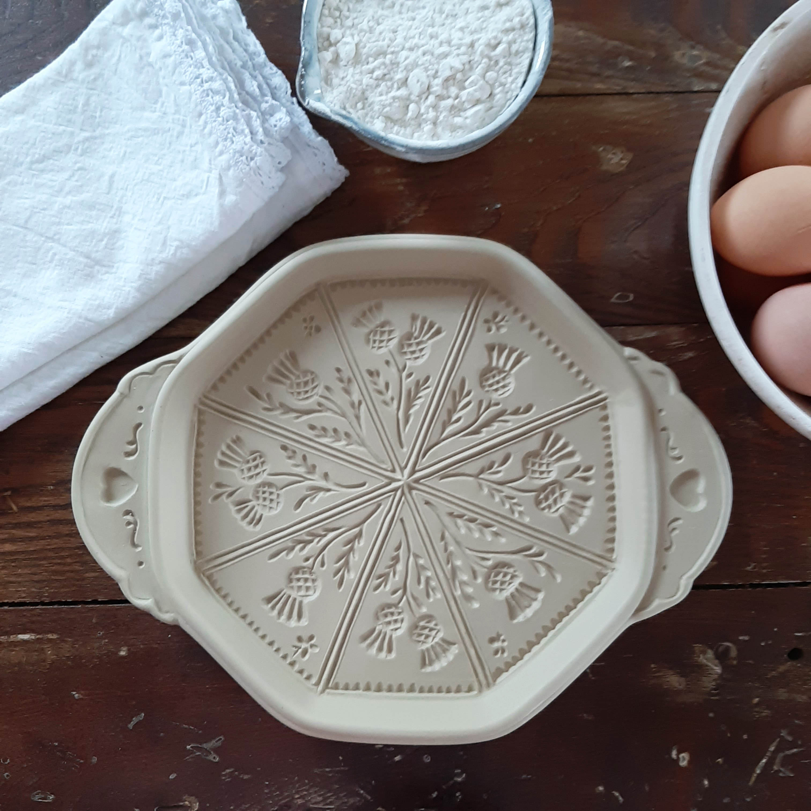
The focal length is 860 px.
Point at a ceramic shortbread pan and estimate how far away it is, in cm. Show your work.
Position in the image: (404, 488)
Endpoints: (73, 488), (730, 493)
Apparent size = sqrt((730 - 73)^2 + (493 - 488)^2) = 657 px
True size ≈ 28.5 cm
Distance from the camera = focal length * true size / apparent size = 860 * 28.5 / 657 = 37.3 cm
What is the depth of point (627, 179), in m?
0.38
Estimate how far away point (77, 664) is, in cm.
39.3
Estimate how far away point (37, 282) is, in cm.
36.5
